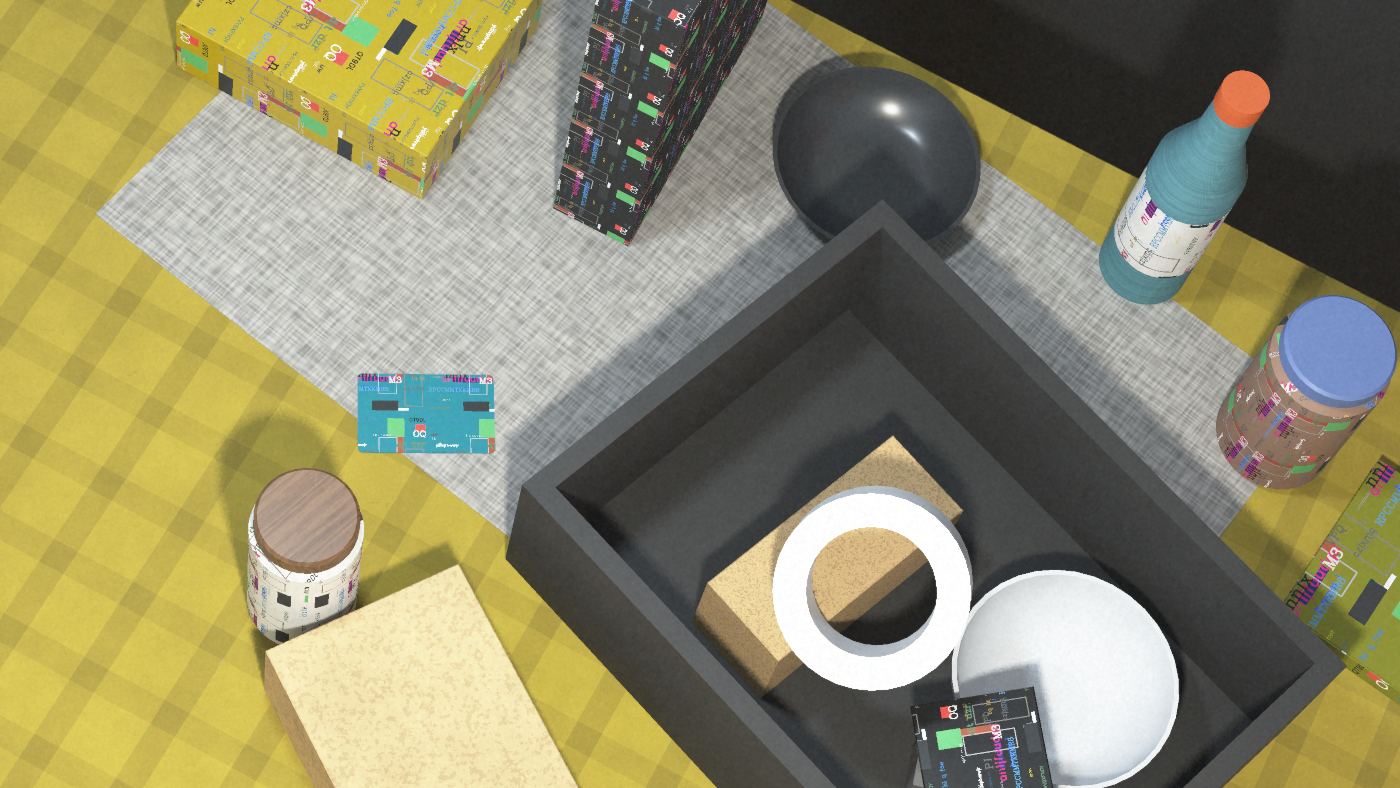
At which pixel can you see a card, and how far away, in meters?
[426, 413], 1.945 meters

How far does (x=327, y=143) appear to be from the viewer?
2006 mm

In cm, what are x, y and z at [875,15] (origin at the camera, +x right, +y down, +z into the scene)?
(14.6, -31.4, 256.4)

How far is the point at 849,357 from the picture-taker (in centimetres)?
200.0

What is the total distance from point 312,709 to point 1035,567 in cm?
47.5

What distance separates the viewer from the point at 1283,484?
6.541ft

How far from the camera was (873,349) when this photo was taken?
200.5 cm

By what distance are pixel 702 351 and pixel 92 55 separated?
472 millimetres

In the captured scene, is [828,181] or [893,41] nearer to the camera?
[828,181]

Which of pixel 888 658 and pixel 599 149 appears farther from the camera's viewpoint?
pixel 599 149

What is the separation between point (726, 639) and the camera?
1880 mm

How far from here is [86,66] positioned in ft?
6.608

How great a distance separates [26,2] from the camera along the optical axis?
6.651ft

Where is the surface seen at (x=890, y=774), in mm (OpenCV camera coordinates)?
(116, 232, 1887)

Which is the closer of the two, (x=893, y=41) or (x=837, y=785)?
(x=837, y=785)

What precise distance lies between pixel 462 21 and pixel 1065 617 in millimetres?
543

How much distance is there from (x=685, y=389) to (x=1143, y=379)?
345mm

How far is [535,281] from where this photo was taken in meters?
1.995
